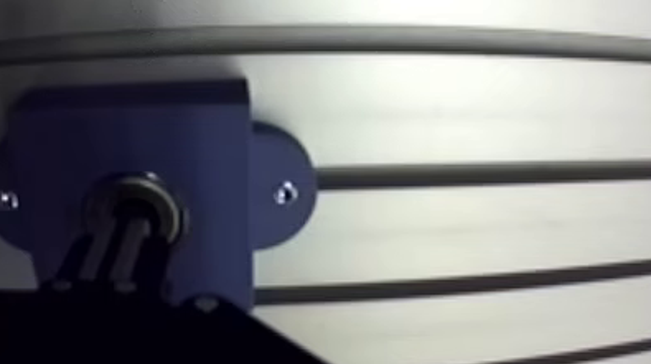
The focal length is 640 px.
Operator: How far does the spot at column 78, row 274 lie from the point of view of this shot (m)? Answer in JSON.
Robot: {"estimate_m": 0.14}
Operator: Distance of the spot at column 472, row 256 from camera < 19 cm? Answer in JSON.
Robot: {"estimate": false}
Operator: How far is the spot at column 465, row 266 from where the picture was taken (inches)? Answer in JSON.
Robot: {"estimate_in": 10}
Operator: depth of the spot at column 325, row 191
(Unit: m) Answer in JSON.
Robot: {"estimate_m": 0.22}
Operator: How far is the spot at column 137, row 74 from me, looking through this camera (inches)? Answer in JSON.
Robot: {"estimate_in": 8}
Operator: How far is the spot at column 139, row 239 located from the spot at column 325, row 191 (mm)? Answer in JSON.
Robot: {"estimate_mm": 82}
